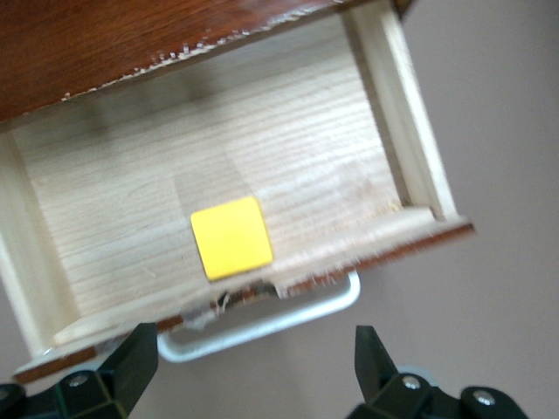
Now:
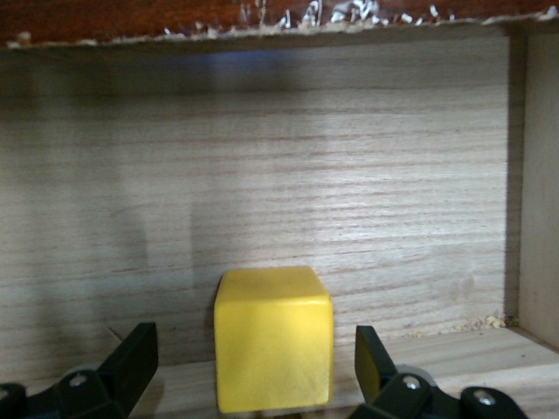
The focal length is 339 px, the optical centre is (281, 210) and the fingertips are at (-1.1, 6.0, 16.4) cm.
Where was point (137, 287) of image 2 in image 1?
[153, 236]
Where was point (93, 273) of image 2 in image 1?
[125, 233]
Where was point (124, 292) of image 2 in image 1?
[146, 241]
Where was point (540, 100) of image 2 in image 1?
[373, 55]
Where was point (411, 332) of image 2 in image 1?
[338, 227]
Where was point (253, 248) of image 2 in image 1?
[218, 194]
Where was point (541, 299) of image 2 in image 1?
[416, 180]
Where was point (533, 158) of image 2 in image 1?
[382, 91]
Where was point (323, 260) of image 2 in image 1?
[264, 192]
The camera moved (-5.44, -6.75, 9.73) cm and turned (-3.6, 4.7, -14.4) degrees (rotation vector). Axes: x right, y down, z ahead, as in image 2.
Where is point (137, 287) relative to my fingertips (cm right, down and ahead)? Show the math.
In image 1: (153, 236)
Lens distortion: small
With the camera's turn undone = (153, 236) rotated by (3.6, -4.7, 14.4) degrees = (121, 178)
Shift in y = 178 − 287 = -109 px
Pixels from centre = 178 − 210 = -32 px
Depth = (focal length × move down − pixels from centre × move ahead) / shift = (339 × (-6.75) − (-32) × 9.73) / (-109) = (-2288.25 − (-311.36)) / (-109) = -1976.89 / (-109) = 18.1 cm
Right of the camera = (x − centre x) × depth / focal length = (137 − 281) × 18.1 / 339 = -7.7 cm
Down from the camera = (y − centre y) × depth / focal length = (287 − 210) × 18.1 / 339 = 4.1 cm
Offset = (right, down, depth) − fingertips = (-7.7, 4.1, 18.1) − (-1.1, 6.0, 16.4) = (-6.6, -1.9, 1.7) cm
Is that point where the fingertips would close? no
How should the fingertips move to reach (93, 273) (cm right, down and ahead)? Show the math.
In image 1: (125, 233)
Lens distortion: small
With the camera's turn undone = (125, 233) rotated by (3.6, -4.7, 14.4) degrees = (92, 168)
Shift in y = 168 − 273 = -105 px
Pixels from centre = 168 − 210 = -42 px
Depth = (focal length × move down − pixels from centre × move ahead) / shift = (339 × (-6.75) − (-42) × 9.73) / (-105) = (-2288.25 − (-408.66)) / (-105) = -1879.59 / (-105) = 17.9 cm
Right of the camera ≈ -10.1 cm
Down from the camera ≈ 3.4 cm
Offset = (right, down, depth) − fingertips = (-10.1, 3.4, 17.9) − (-1.1, 6.0, 16.4) = (-9.0, -2.6, 1.5) cm
Is that point where the fingertips would close? no
